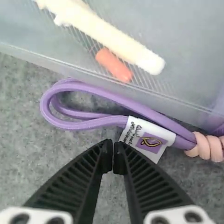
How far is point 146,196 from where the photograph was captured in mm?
85

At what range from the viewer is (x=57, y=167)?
0.14 meters

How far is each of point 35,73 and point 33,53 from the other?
14 mm

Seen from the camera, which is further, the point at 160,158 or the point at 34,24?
the point at 34,24

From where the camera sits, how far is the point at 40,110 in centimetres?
14.5

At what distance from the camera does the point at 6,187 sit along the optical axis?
140 mm

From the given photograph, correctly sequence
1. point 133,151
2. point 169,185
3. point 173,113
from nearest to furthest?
point 169,185
point 133,151
point 173,113

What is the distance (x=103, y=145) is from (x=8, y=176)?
68 mm

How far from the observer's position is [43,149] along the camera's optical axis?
141 millimetres

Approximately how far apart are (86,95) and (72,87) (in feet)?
0.04

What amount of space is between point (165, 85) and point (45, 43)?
0.287 feet

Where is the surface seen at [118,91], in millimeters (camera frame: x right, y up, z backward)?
(4, 14, -139)

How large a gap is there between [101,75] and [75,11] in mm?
49

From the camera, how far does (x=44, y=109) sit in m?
0.14

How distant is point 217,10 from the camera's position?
5.46 inches

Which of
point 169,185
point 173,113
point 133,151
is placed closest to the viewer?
point 169,185

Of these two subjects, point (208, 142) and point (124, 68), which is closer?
point (208, 142)

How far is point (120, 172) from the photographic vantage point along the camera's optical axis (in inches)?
4.59

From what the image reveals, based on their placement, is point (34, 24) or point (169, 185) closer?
point (169, 185)

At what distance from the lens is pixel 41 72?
149mm

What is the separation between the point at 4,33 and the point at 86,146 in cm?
9.8

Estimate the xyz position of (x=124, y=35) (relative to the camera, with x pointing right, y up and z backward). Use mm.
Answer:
(9, 52, -143)

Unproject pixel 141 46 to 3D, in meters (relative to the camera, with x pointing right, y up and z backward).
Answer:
(0.020, 0.044, -0.141)
